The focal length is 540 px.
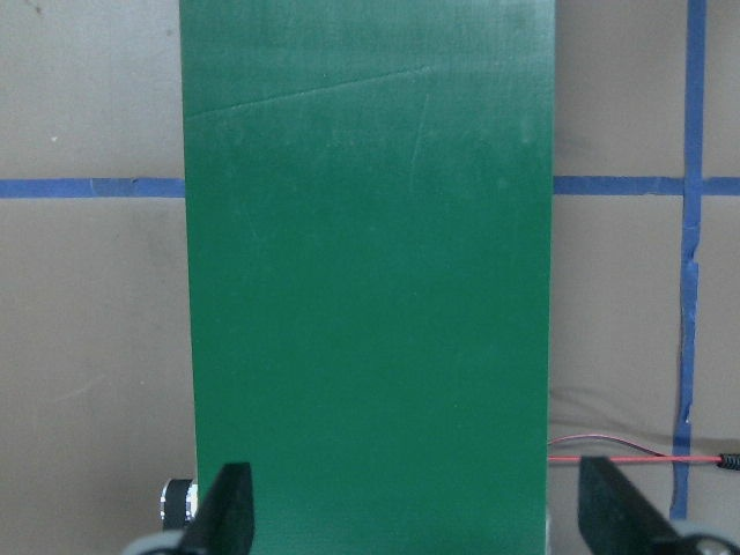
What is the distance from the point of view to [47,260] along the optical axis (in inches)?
11.52

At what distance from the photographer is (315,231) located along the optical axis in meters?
0.220

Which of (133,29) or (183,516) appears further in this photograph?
(133,29)

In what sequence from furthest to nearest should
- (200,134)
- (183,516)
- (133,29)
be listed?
(133,29)
(183,516)
(200,134)

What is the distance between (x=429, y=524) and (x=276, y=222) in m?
0.143

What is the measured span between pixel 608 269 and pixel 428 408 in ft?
0.453

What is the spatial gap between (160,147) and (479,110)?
172 mm

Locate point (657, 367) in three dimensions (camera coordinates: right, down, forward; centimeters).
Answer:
(15.7, 4.9, 29.7)

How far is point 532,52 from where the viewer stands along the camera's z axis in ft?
0.702

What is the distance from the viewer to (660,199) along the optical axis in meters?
0.289

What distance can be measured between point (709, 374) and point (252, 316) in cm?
25.0

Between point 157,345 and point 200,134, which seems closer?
point 200,134

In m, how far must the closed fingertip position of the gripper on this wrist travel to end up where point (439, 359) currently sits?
0.070

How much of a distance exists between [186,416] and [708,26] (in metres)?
0.352

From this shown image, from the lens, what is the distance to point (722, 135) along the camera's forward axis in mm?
287

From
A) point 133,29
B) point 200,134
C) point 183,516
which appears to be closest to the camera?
point 200,134

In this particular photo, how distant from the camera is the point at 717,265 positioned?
29.2 cm

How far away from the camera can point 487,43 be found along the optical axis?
0.214 meters

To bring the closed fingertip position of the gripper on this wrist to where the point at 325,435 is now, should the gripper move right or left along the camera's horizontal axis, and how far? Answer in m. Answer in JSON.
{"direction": "left", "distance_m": 0.032}

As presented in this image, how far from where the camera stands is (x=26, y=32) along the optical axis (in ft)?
0.929

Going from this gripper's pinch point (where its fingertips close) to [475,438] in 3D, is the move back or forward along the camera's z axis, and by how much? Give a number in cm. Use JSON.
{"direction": "forward", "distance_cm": 6.6}

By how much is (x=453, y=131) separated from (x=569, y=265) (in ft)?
0.388

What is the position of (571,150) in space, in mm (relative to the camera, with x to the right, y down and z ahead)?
(107, -68, 288)

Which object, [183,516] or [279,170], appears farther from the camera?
[183,516]

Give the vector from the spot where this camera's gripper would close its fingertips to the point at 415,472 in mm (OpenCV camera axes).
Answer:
(7, 25, 68)

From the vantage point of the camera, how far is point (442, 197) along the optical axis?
0.718 feet

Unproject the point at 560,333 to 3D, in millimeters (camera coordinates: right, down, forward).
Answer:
(103, 31, 295)
